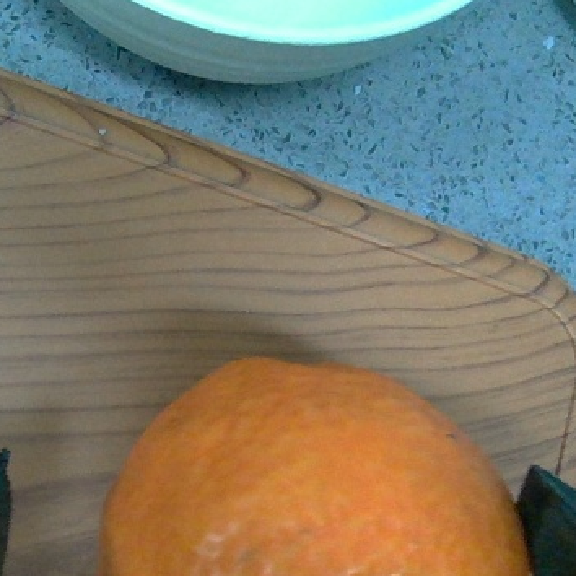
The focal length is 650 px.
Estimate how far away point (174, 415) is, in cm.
10.4
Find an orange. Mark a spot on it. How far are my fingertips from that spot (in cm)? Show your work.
Where the fingertips would meet: at (262, 487), depth ≈ 10.2 cm
Orange: at (311, 555), depth ≈ 8.1 cm
Ahead = object depth − fingertip depth = 8.1 − 10.2 = -2.1 cm
Right of the fingertips ≈ 0.4 cm
Down from the fingertips ≈ 0.5 cm
Straight-line distance = √(ahead² + right² + down²) = √((-2.1)² + 0.4² + 0.5²) = 2.2 cm
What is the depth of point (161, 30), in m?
0.121
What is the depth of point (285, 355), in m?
0.161
